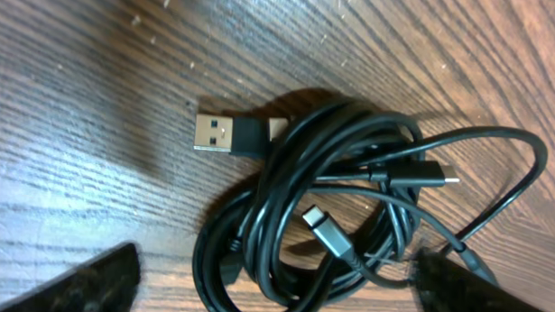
Input: Estimate how far from the lens the surface at (x=349, y=169) is.
Output: Close to 4.5 in.
Input: Hey, which is nearer the camera, the surface at (x=99, y=124) or the surface at (x=32, y=282)?
Output: The surface at (x=99, y=124) is closer.
Input: quick check: the surface at (x=110, y=295) or the surface at (x=228, y=302) closer to cam?
Output: I'd say the surface at (x=110, y=295).
Input: How far does the surface at (x=453, y=175) lie from the point of view of this shot?
Output: Roughly 4.7 in from the viewpoint.
Input: What's the camera depth reading for the surface at (x=464, y=93)?
Output: 5.4 in.
Input: What is the distance between the surface at (x=464, y=93) and the surface at (x=453, y=175), measured point to point?
Output: They're about 1.8 in apart.
Input: How far does the surface at (x=349, y=169) sit from the surface at (x=32, y=282)?
Output: Looks like 5.5 in.
